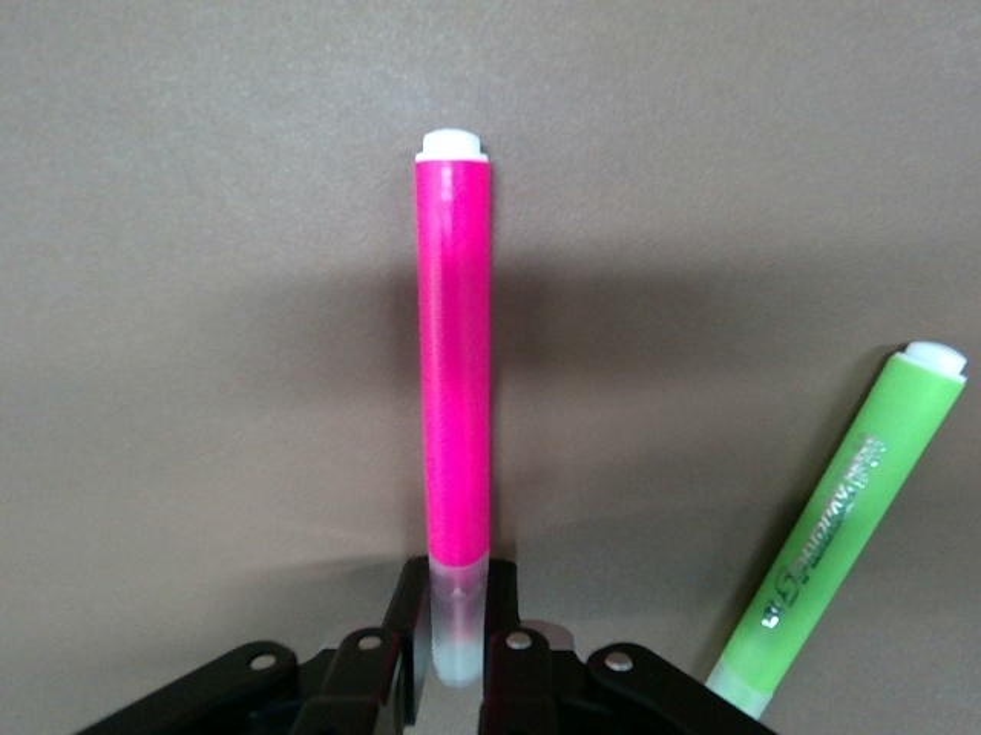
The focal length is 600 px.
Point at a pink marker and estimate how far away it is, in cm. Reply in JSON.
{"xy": [451, 164], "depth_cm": 11.6}
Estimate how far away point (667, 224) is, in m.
0.133
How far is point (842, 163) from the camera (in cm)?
13.0
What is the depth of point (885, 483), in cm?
13.5
